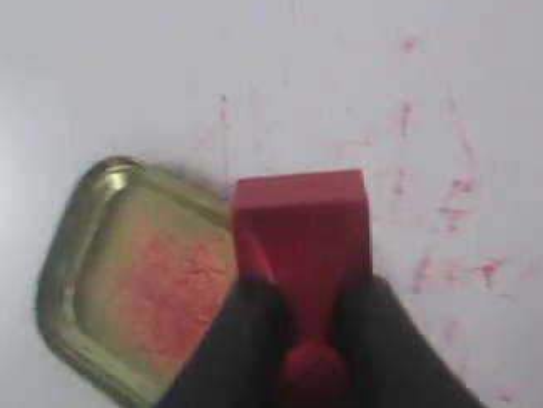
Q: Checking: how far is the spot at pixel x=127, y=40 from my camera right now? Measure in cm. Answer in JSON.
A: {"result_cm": 35.1}
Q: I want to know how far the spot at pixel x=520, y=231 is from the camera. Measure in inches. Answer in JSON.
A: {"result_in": 9.9}
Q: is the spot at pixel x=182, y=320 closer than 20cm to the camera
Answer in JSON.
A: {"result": false}
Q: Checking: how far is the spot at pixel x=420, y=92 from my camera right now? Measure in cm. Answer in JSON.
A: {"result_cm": 27.6}
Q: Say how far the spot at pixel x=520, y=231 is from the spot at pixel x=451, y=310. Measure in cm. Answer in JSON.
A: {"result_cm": 3.2}
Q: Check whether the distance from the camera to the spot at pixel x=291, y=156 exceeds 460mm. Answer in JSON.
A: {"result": false}
